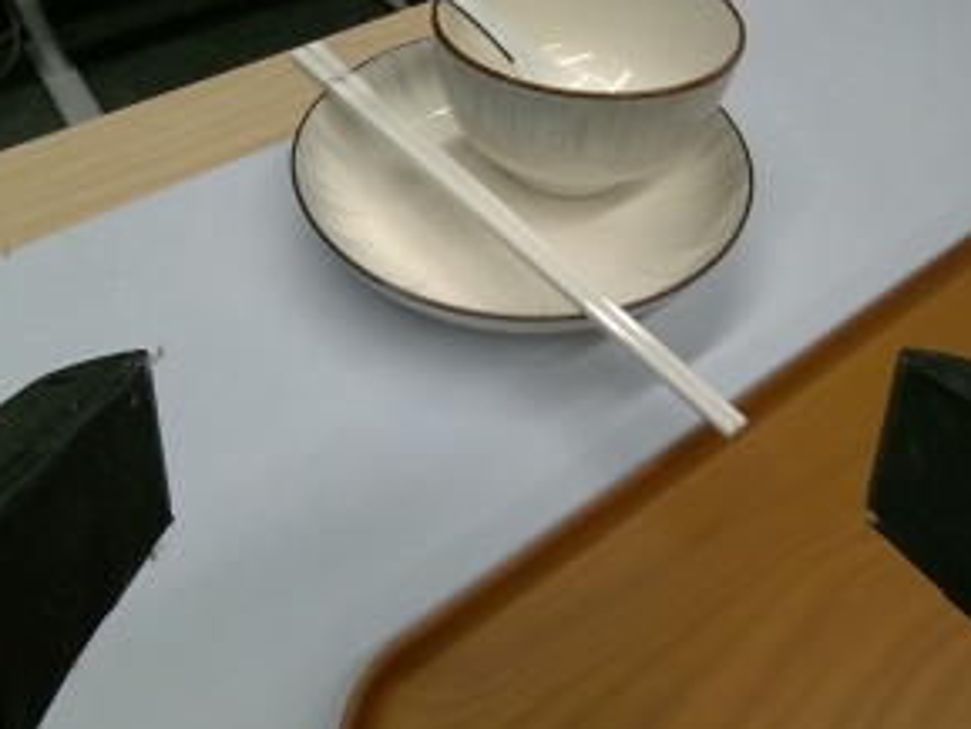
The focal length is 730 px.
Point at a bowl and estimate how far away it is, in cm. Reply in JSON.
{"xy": [643, 28], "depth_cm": 30.1}
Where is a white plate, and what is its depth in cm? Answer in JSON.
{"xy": [643, 236], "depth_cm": 29.5}
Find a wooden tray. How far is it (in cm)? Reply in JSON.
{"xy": [710, 633], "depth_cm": 20.5}
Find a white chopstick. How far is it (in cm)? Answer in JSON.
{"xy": [351, 92], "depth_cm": 30.4}
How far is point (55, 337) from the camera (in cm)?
26.9
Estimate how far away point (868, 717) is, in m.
0.192
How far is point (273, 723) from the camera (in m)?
0.193
